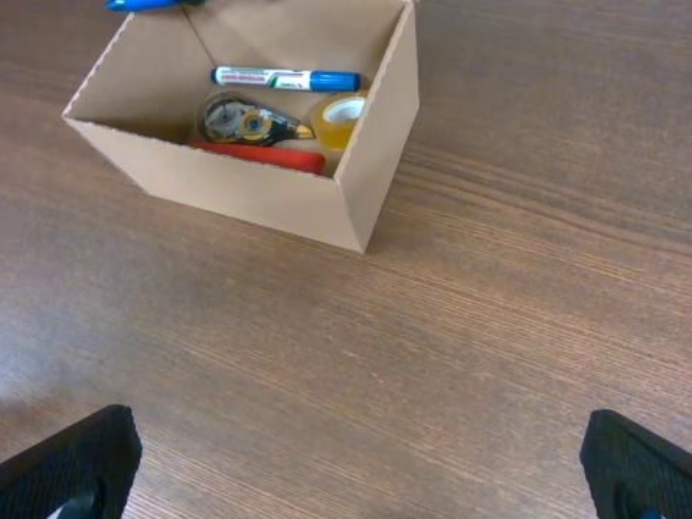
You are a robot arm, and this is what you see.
point (551, 294) to point (353, 91) straight line (m): 0.211
point (41, 23) to point (160, 38) straight line (m): 0.253
point (604, 28) to point (580, 105) straight line (m): 0.083
